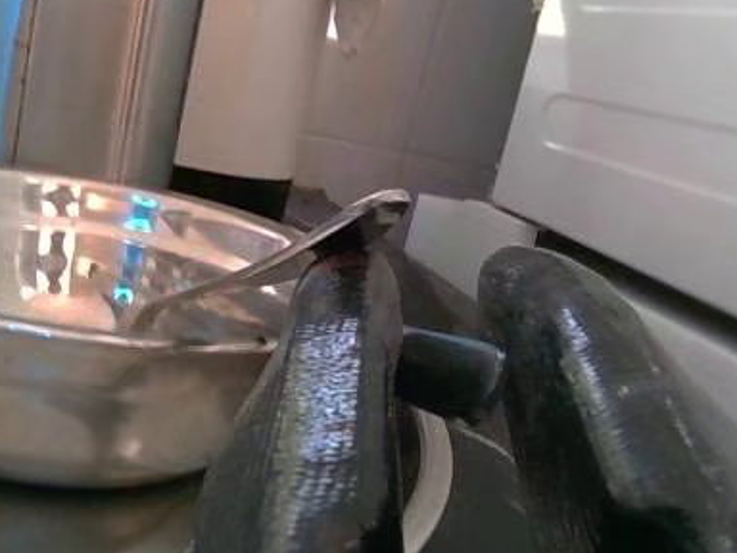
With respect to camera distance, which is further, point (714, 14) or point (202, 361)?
point (714, 14)

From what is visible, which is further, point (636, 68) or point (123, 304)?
point (636, 68)

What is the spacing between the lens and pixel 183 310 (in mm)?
211

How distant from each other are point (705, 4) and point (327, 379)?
0.379 meters

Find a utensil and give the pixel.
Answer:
(271, 267)

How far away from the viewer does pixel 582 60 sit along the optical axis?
0.445 metres

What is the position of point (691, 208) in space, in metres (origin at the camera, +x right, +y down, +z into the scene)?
(0.158, -0.033, 0.366)

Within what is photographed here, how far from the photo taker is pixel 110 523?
0.530 feet

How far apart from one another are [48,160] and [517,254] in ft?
0.710

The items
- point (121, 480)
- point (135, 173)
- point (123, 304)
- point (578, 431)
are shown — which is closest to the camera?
point (578, 431)

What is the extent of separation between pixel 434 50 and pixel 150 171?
1.373 feet

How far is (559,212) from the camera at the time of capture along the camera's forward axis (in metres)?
0.448

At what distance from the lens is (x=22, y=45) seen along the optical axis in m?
0.250

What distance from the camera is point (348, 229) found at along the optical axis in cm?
10.1

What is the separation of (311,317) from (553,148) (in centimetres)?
40.8

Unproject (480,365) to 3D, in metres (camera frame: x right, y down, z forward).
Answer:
(0.013, 0.010, 0.087)

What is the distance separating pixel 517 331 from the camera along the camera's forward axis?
83 millimetres

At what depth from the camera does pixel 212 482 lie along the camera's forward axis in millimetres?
64
